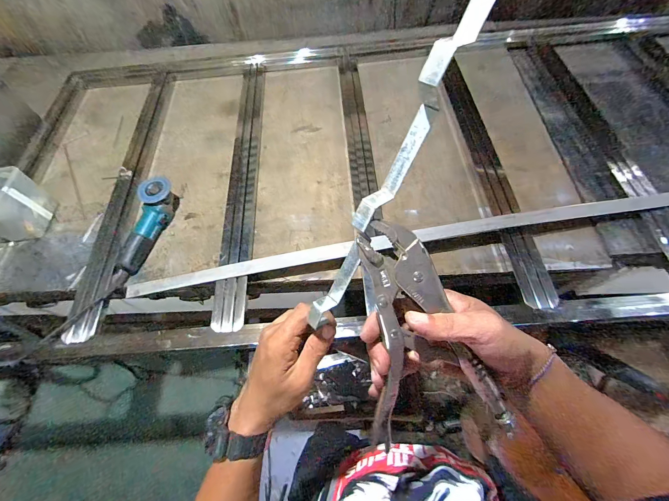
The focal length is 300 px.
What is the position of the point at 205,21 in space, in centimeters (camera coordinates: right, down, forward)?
(-77.0, -137.2, 180.3)

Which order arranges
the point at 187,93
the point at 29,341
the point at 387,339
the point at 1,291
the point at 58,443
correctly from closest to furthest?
1. the point at 387,339
2. the point at 1,291
3. the point at 29,341
4. the point at 187,93
5. the point at 58,443

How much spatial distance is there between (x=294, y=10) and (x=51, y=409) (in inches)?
96.74

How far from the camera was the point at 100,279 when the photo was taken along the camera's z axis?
2.764 ft

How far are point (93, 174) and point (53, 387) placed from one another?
113.2 cm

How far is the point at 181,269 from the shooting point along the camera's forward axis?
874 mm

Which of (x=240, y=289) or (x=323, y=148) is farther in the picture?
(x=323, y=148)

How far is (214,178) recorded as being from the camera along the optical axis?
1.011m

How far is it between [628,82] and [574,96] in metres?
0.282

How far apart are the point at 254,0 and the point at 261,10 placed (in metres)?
0.058

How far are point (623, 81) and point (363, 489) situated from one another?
5.159ft

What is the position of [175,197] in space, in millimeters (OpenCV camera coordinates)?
(-524, -176, 994)

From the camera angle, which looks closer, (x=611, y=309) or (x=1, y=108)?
(x=611, y=309)

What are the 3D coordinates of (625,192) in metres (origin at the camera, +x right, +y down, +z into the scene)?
(0.850, -0.170, 0.881)

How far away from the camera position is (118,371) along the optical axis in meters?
1.460

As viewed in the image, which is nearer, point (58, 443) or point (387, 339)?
point (387, 339)

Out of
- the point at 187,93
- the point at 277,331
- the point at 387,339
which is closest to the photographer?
the point at 387,339

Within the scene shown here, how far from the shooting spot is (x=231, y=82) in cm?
124.3

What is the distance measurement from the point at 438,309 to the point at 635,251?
89.1cm

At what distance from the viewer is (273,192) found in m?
0.983

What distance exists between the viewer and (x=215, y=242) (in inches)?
36.16

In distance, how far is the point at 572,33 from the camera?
1.236 meters

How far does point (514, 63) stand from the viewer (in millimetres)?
1169
